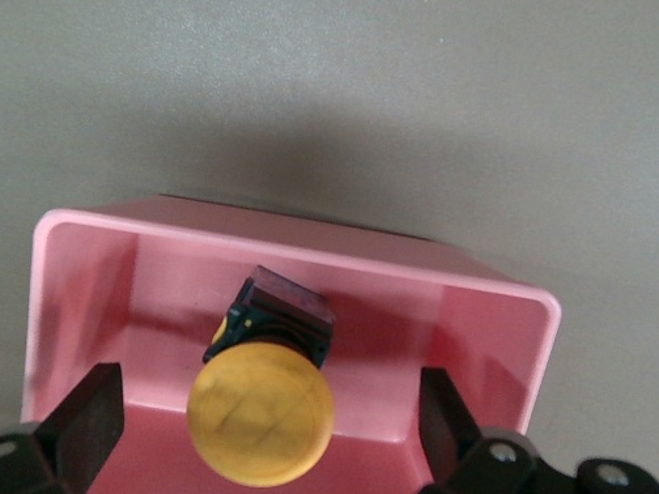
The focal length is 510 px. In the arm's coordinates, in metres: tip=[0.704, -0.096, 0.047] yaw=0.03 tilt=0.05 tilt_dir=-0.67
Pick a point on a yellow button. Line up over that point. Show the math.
Yellow button: pixel (259, 411)
Going straight down, the gripper lands at: (275, 379)
Gap right in the picture ≈ -0.004 m
Gap up in the picture ≈ 0.010 m (measured parallel to the ground, though from here the point appears below the landing spot)
Picture right, in the arm's axes = (cos(yaw), sin(yaw)) = (cos(0.03), sin(0.03)) = (1.000, 0.030)
Picture up, in the arm's axes = (-sin(yaw), cos(yaw)) = (-0.030, 1.000)
Move = gap right × picture right + gap up × picture up = -0.004 × (1.000, 0.030) + 0.010 × (-0.030, 1.000) = (-0.004, 0.010) m
Goal = tip + move = (0.704, -0.096) + (-0.004, 0.010) = (0.700, -0.086) m
Length of the move = √((-0.004)² + 0.010²) = 0.011 m
Lined up to begin with (within 0.02 m)? 0.011 < 0.02, so yes
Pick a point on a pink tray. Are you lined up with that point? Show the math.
Pink tray: pixel (294, 241)
Going straight down, the gripper lands at: (275, 379)
Gap right in the picture ≈ 0.006 m
Gap up in the picture ≈ 0.048 m
Picture right, in the arm's axes = (cos(yaw), sin(yaw)) = (cos(0.03), sin(0.03)) = (1.000, 0.030)
Picture up, in the arm's axes = (-sin(yaw), cos(yaw)) = (-0.030, 1.000)
Move = gap right × picture right + gap up × picture up = 0.006 × (1.000, 0.030) + 0.048 × (-0.030, 1.000) = (0.005, 0.048) m
Goal = tip + move = (0.704, -0.096) + (0.005, 0.048) = (0.709, -0.048) m
Length of the move = √(0.005² + 0.048²) = 0.048 m
Lined up (within 0.02 m)? 0.048 ≥ 0.02, so no
